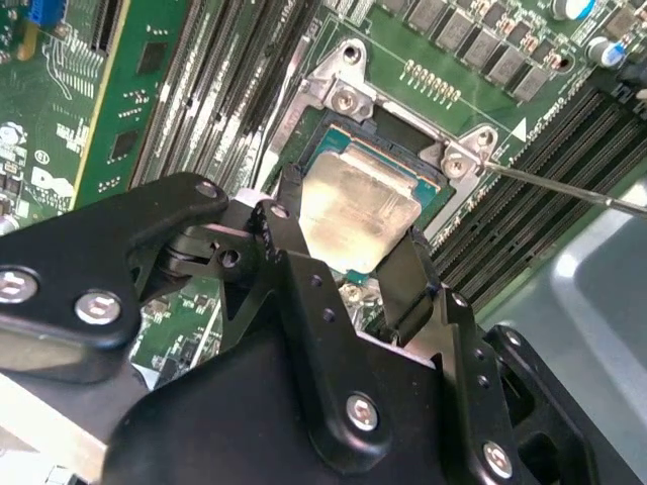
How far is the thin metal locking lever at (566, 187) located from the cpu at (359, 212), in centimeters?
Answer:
Looks like 8.0 cm.
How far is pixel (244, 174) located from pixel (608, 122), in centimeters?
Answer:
Looks like 12.9 cm.
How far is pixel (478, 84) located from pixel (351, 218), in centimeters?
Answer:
Looks like 6.1 cm.
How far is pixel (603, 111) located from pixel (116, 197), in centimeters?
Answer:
Looks like 15.2 cm.
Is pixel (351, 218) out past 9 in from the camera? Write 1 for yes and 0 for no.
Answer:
0
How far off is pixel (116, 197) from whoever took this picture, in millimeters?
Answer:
Pixel (116, 197) sits about 85 mm away.
